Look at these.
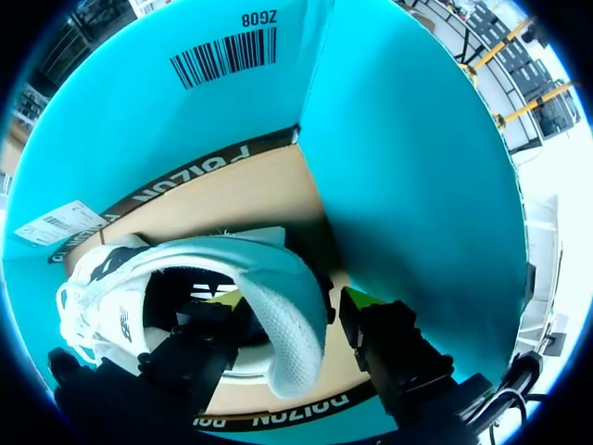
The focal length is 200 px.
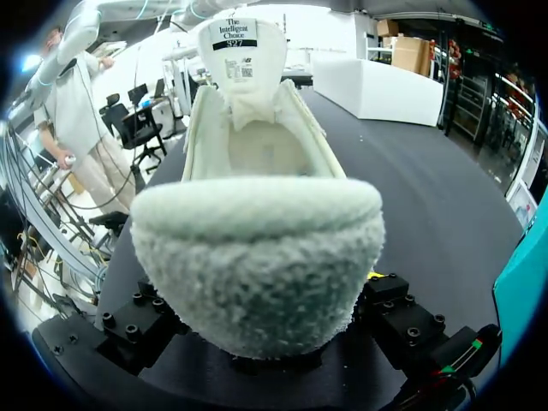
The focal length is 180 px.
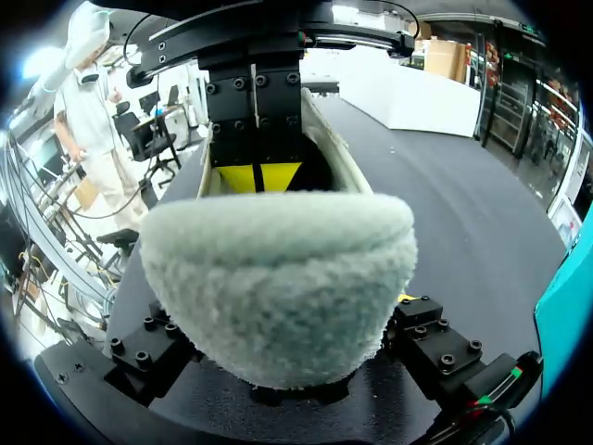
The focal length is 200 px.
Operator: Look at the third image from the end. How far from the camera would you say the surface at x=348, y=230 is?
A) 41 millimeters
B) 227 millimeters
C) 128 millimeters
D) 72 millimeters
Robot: C
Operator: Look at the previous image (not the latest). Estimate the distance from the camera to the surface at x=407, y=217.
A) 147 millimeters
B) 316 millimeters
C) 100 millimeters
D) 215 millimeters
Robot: A
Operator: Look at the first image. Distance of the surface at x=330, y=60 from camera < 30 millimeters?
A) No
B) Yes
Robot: A
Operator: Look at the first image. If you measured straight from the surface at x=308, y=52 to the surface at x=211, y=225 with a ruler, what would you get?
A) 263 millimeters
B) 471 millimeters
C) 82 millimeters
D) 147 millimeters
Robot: D
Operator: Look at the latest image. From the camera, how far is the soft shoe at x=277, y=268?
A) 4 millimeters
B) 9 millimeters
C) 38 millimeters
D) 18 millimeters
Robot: C
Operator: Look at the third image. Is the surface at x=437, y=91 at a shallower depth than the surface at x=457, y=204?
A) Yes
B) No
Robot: B
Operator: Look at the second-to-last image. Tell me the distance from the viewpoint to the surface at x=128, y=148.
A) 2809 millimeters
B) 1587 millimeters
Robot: B
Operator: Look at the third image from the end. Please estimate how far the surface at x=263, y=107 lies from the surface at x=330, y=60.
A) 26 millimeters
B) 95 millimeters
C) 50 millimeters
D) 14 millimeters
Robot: C
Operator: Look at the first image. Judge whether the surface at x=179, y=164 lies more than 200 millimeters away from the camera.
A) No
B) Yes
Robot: A
